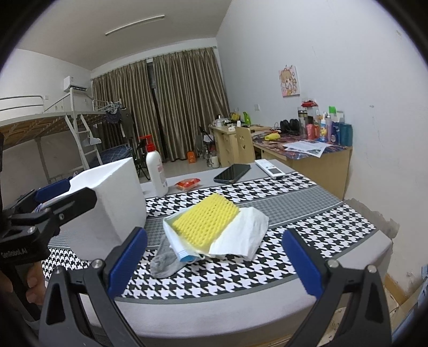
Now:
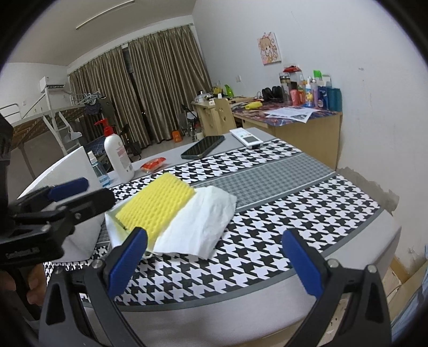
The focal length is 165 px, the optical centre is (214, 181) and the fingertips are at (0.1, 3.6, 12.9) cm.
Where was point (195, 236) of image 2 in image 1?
[243, 243]
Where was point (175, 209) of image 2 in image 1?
[226, 222]
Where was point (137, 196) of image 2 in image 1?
[192, 209]
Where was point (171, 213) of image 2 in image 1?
[224, 225]
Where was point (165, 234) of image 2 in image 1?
[219, 240]
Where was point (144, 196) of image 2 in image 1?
[200, 209]
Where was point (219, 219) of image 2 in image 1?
[259, 232]
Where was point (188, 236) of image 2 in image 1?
[239, 243]
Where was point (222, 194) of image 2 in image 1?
[259, 214]
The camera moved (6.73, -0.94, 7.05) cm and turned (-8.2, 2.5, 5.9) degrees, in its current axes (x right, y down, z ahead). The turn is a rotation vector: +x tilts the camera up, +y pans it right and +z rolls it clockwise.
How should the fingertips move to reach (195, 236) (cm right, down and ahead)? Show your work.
Same point in image 1: (243, 243)
Lens distortion: too large to triangulate
Depth by eye ≈ 18.9 cm
Right of the camera ≈ -2.3 cm
Down from the camera ≈ 6.5 cm
From the fingertips = (right, down, depth) − fingertips = (-2.3, 6.5, 18.9) − (0.1, 3.6, 12.9) = (-2.4, 2.9, 6.0) cm
Between the fingers? no
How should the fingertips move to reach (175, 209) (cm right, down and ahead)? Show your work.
Same point in image 1: (226, 222)
Lens distortion: small
With the camera's turn undone = (226, 222) rotated by (8.2, -2.5, -5.9) degrees = (221, 197)
Shift in x = 221 − 175 = 46 px
Pixels from centre = 221 − 214 = 7 px
Depth = (focal length × move right − pixels from centre × move ahead) / shift = (165 × 6.73 − 7 × 7.05) / 46 = (1110.45 − 49.35) / 46 = 1061.1 / 46 = 23.1 cm
Right of the camera ≈ -5.6 cm
Down from the camera ≈ 4.0 cm
From the fingertips = (right, down, depth) − fingertips = (-5.6, 4.0, 23.1) − (0.1, 3.6, 12.9) = (-5.7, 0.4, 10.2) cm
Between the fingers? no
